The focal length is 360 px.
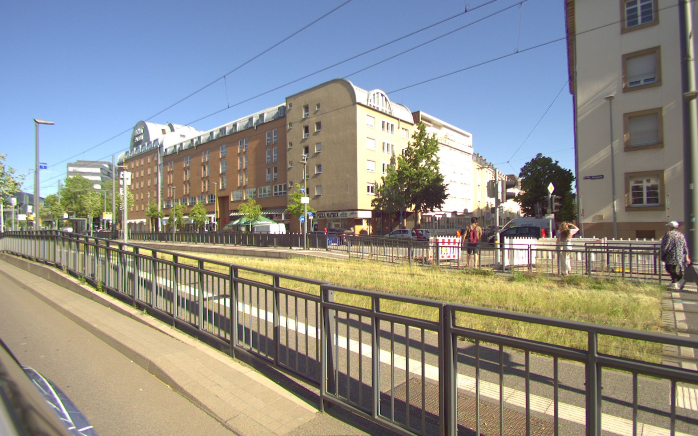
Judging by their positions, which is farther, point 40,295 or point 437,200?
point 437,200

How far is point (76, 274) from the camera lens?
25.2 feet

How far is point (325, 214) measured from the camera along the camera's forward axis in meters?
46.3

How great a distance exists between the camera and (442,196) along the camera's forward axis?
4384cm

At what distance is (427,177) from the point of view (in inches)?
1653

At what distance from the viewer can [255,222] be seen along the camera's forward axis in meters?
48.2

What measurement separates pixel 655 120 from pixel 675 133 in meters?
1.10

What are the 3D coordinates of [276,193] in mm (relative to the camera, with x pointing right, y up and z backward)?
(-10065, 3312, -54254)

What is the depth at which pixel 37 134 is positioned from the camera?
1227 centimetres

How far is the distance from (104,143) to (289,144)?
31963 millimetres

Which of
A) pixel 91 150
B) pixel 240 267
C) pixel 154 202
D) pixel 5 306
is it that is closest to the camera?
pixel 5 306

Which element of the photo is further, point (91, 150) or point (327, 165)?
point (327, 165)

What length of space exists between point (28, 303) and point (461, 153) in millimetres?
68128

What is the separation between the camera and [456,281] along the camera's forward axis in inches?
383

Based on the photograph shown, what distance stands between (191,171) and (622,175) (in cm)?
7017

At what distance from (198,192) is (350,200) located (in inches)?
1559

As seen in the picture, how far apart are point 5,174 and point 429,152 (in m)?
38.0

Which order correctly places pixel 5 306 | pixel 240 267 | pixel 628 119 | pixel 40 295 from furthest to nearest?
pixel 628 119 > pixel 240 267 > pixel 40 295 > pixel 5 306

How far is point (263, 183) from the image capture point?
2214 inches

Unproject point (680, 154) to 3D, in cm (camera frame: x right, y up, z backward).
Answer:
(1684, 303, -1813)

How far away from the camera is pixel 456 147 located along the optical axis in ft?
214

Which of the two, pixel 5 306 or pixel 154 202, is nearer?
pixel 5 306

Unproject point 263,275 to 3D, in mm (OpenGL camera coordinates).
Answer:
(-2473, -1778, -11242)
